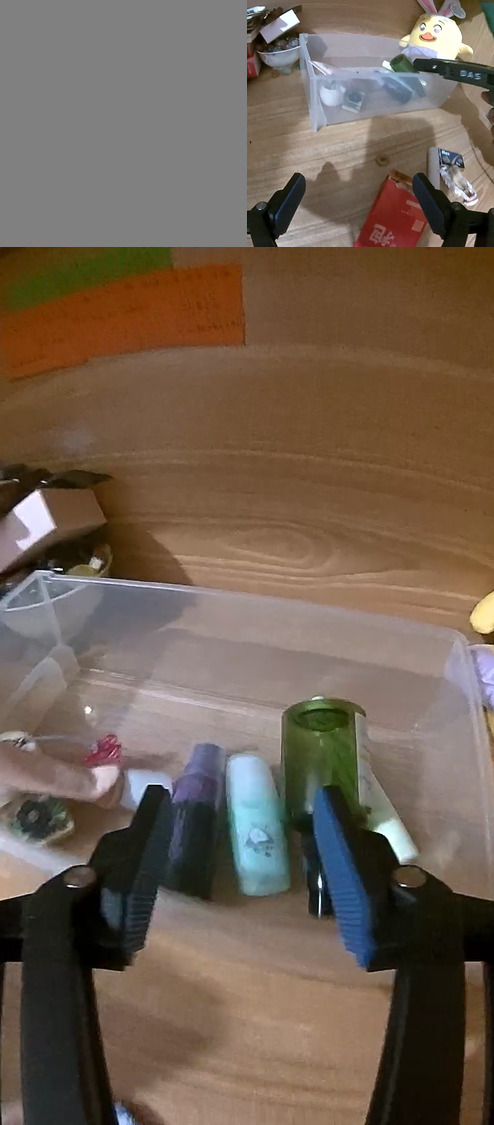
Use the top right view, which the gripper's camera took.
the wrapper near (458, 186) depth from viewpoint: 0.157 metres.
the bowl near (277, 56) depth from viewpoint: 0.212 metres.
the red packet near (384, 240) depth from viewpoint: 0.104 metres.
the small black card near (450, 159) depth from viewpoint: 0.191 metres.
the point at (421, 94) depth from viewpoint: 0.224 metres.
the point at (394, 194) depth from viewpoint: 0.124 metres.
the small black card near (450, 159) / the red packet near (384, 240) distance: 0.144 metres.
